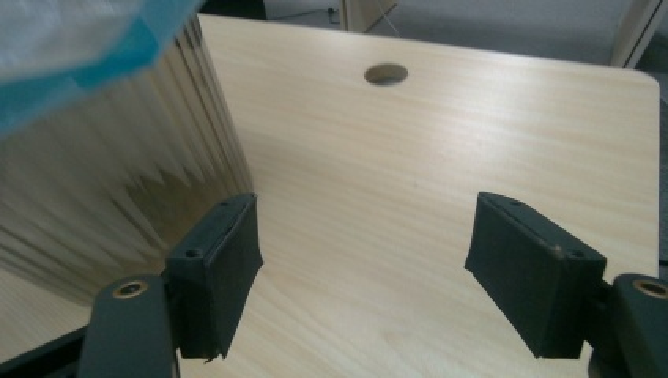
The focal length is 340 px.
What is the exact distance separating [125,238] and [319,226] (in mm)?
129

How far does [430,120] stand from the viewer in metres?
0.33

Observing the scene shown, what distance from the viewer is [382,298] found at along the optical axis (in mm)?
217

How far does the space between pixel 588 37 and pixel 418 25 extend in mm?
800

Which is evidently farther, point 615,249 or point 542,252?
point 615,249

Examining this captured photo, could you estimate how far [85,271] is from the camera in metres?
0.21

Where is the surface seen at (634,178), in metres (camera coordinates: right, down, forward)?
(0.223, -0.008, 0.252)

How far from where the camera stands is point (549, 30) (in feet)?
5.49

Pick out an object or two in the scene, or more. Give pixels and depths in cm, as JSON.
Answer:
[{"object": "bin wall", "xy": [103, 181], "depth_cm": 19.1}]

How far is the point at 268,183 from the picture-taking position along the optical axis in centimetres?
29.8

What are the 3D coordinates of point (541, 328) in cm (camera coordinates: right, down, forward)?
(4.0, 2.7, 6.5)

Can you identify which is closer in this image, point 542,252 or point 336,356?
point 542,252

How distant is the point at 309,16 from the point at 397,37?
2.060ft

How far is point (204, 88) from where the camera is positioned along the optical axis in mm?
228

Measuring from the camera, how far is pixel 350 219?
0.856 ft

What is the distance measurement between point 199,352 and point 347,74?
1.229ft

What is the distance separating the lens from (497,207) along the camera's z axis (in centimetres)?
7.9
